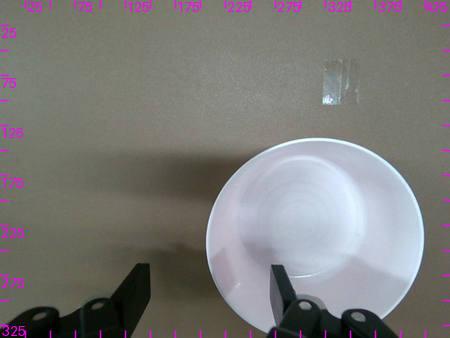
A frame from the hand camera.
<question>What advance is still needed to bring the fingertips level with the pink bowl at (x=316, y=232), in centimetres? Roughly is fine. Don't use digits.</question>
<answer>three centimetres</answer>
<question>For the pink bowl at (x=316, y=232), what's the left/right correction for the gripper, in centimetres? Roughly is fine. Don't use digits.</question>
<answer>right: seven centimetres</answer>
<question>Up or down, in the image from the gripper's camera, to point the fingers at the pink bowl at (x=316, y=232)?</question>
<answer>up</answer>
